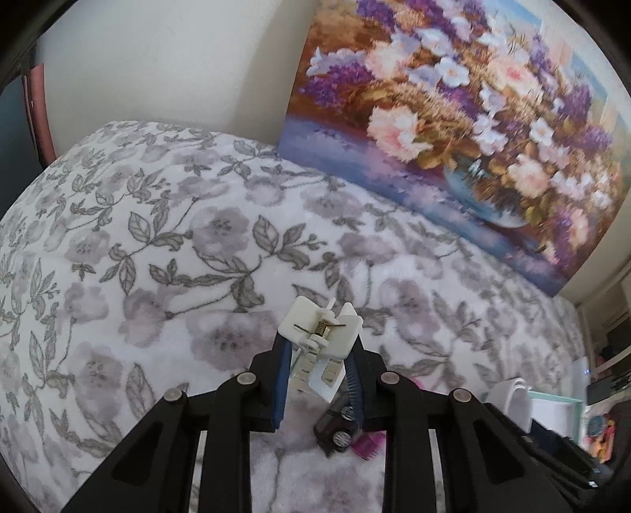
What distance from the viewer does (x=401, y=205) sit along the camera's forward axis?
325 mm

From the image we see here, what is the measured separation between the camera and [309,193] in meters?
0.294

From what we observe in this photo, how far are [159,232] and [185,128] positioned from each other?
0.269 meters

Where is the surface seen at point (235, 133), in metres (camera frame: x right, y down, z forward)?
(-0.148, -0.257, 0.383)

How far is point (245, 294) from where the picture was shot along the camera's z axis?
20.1 centimetres

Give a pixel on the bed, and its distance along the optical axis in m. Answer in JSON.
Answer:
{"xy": [158, 237], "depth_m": 0.212}

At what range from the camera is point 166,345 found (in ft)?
0.522

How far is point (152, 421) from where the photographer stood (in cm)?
4.8

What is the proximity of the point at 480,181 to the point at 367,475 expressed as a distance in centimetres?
36.1

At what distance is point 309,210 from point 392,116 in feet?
0.542

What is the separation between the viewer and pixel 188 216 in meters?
0.235

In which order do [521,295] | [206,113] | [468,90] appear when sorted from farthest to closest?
[206,113] → [521,295] → [468,90]

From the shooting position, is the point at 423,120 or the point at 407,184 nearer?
the point at 423,120

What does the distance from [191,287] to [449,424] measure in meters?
0.206

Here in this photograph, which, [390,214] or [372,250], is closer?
[372,250]

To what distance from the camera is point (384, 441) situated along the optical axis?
0.481 feet

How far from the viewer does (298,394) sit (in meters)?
0.165

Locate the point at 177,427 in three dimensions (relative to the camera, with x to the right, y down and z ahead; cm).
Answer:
(-3.8, 4.4, 4.9)
